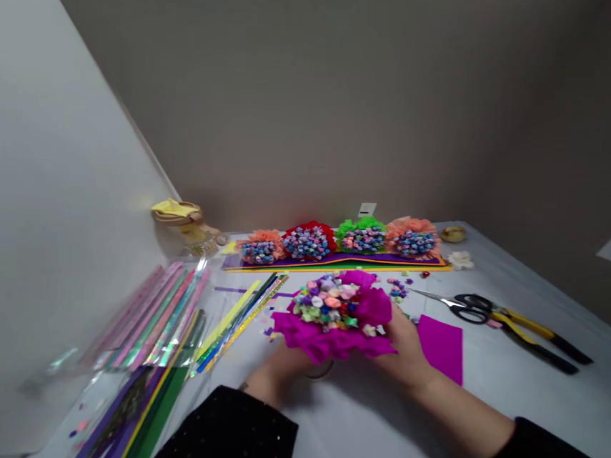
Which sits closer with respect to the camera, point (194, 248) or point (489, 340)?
point (489, 340)

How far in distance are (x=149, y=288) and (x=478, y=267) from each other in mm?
703

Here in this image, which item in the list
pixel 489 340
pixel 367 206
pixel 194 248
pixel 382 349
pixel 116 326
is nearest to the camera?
pixel 382 349

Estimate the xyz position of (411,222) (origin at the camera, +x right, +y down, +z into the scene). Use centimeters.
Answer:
(23.4, -1.9, 49.7)

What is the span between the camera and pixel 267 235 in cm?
50.9

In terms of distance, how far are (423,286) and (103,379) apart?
56.8cm

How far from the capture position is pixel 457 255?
1.599ft

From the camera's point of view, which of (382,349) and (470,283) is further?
(470,283)

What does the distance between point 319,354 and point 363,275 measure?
5.63 inches

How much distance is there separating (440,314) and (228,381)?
0.366m

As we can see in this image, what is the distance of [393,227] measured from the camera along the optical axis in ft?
1.690

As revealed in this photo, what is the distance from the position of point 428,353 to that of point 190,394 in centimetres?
35.2

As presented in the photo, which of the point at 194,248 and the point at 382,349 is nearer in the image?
the point at 382,349

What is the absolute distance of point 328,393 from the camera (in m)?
0.289

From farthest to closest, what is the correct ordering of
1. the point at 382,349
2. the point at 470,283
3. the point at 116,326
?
1. the point at 470,283
2. the point at 116,326
3. the point at 382,349

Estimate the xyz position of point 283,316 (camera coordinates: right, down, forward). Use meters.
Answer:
(-0.024, 0.128, 0.240)

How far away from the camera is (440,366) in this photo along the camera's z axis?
0.309 metres

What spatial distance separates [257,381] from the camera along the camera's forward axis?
240 millimetres

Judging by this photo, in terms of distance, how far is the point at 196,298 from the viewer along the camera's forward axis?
0.433 meters

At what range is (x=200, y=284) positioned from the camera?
1.534 ft

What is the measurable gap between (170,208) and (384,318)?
483mm

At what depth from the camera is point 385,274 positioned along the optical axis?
474mm

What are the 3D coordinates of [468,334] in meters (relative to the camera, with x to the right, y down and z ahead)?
(0.260, 0.224, 0.345)
